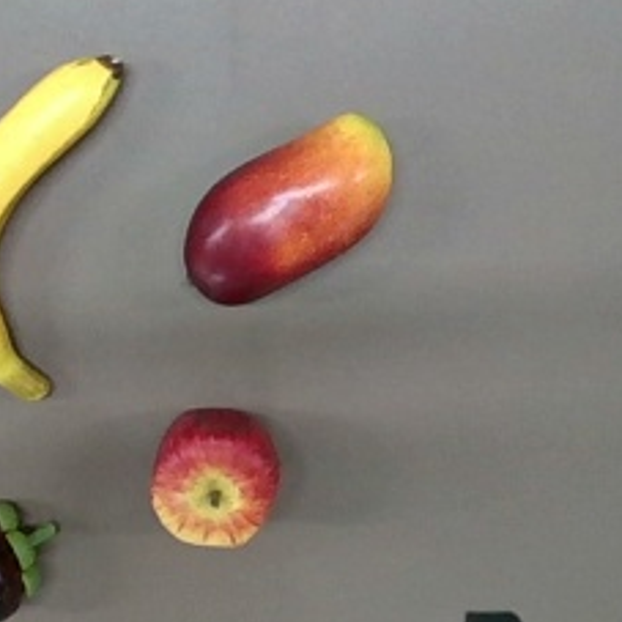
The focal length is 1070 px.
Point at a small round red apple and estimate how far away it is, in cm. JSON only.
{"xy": [220, 472], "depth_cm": 53.4}
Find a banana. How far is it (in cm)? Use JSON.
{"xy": [67, 102], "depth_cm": 53.5}
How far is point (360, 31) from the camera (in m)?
0.560
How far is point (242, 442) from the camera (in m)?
0.540
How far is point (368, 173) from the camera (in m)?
0.522
